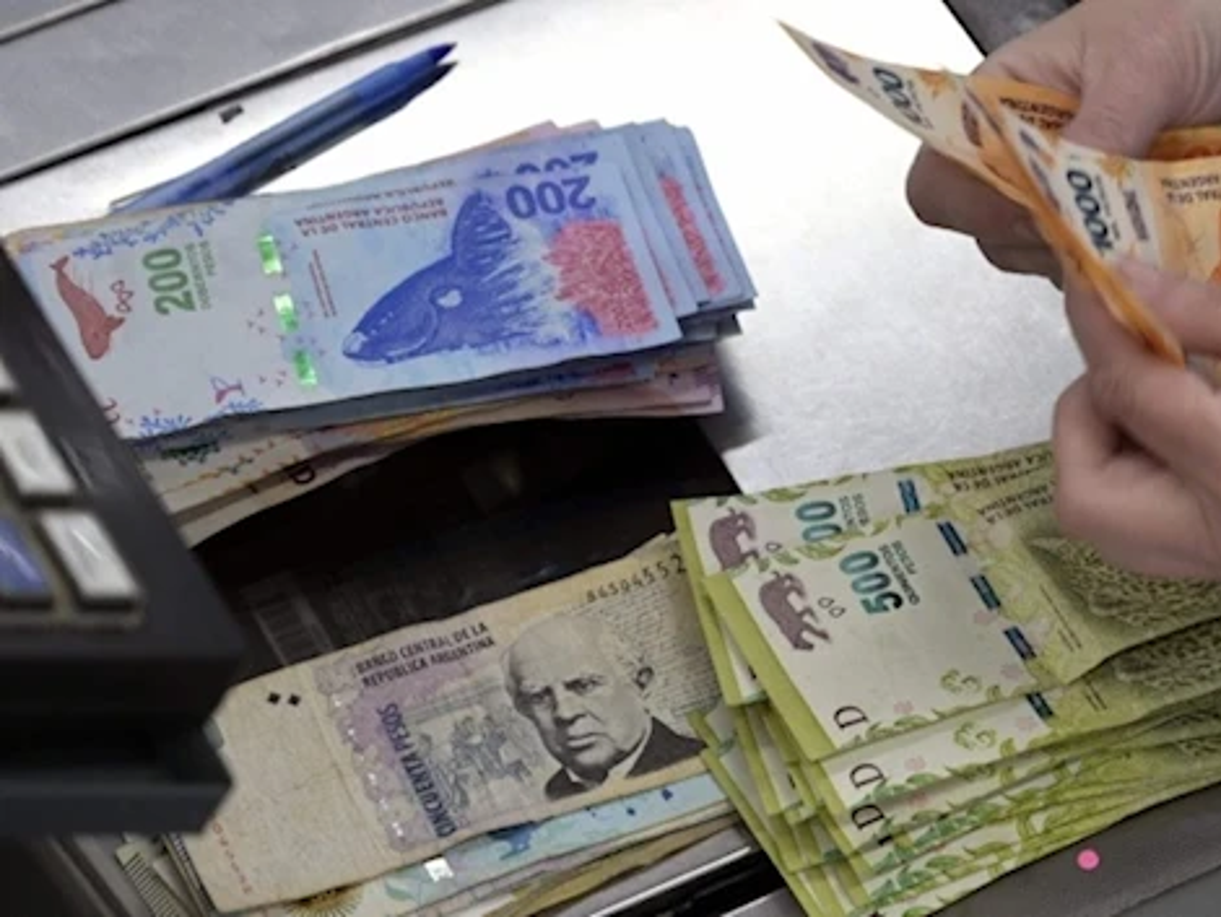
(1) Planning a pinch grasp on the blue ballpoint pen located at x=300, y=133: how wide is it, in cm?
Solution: 1.2
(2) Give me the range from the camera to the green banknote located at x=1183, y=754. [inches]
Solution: 27.0
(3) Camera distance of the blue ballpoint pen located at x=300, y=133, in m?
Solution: 0.811
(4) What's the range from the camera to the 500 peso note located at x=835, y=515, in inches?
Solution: 28.3
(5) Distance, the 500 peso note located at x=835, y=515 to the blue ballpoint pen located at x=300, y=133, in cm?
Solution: 19.6
